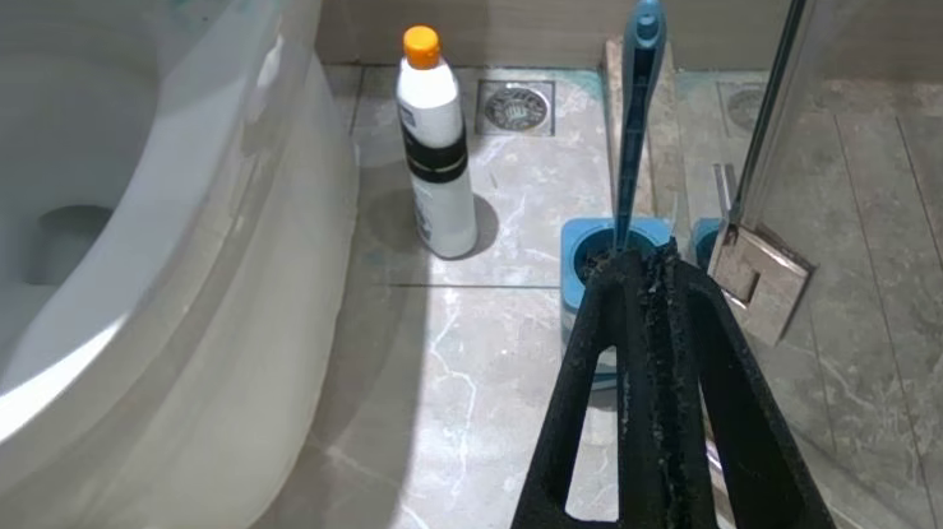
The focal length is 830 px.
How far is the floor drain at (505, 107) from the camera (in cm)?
109.1
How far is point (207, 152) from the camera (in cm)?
48.6
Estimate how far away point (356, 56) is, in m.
1.10
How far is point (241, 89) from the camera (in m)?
0.51
